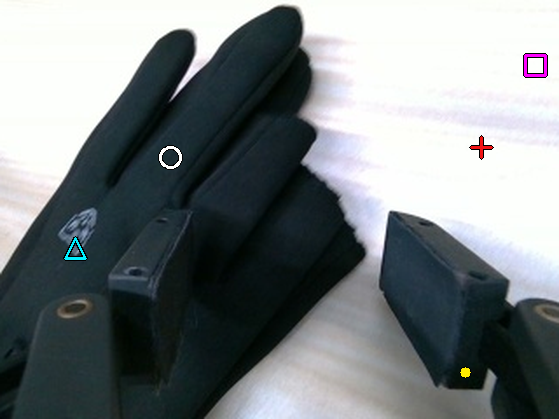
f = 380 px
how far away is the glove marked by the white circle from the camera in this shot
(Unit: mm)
123 millimetres
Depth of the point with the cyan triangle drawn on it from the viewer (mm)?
126 millimetres
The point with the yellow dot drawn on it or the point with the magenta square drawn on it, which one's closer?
the point with the yellow dot drawn on it
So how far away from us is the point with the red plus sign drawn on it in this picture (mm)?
125 millimetres
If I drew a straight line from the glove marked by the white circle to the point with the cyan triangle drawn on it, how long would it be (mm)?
46 millimetres
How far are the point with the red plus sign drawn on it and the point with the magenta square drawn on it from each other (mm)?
33 millimetres
